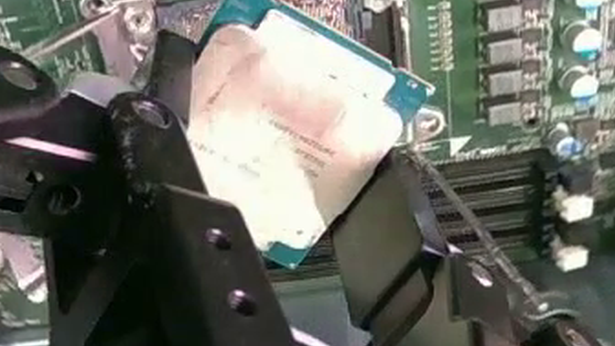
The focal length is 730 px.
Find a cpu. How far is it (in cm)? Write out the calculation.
Position in the image: (290, 140)
Edges: (202, 42), (363, 185)
Size in pixels = √((363 − 202)² + (185 − 42)²) = 215 px
Physical size ≈ 4.5 cm
Distance = focal length × physical size ÷ size in pixels = 730 × 4.5 ÷ 215 = 15.3 cm
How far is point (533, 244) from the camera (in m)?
0.251
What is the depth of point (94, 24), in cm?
21.0
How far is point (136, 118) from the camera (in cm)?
11.7
